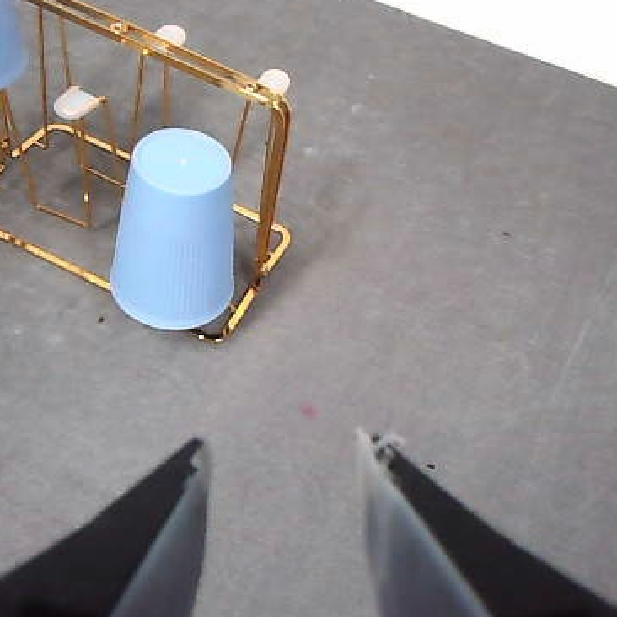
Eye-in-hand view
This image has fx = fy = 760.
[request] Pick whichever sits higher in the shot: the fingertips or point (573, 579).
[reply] the fingertips
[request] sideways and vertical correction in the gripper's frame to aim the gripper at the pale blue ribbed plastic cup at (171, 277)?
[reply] left: 76 mm and down: 75 mm
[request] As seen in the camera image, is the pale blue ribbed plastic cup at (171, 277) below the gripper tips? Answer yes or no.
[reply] no
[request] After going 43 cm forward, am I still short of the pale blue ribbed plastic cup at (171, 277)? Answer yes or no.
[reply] no
